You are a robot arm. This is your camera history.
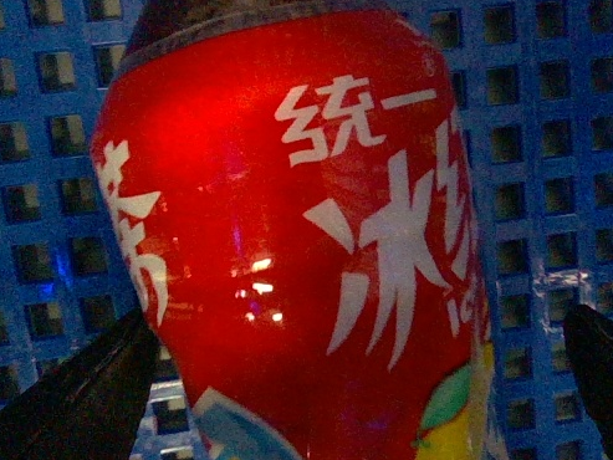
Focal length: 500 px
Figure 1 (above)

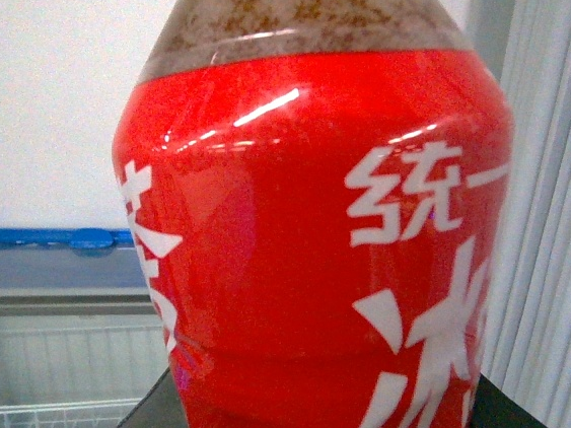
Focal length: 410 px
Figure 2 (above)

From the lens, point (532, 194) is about 23 inches away.
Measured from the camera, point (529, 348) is 24 inches away.
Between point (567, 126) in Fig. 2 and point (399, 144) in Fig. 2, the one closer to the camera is point (399, 144) in Fig. 2.
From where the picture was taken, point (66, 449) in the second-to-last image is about 3 inches away.
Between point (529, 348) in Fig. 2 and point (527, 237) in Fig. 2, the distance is 7 inches.
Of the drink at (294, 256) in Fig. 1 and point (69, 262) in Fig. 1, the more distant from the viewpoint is point (69, 262) in Fig. 1.
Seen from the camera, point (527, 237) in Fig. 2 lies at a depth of 23 inches.
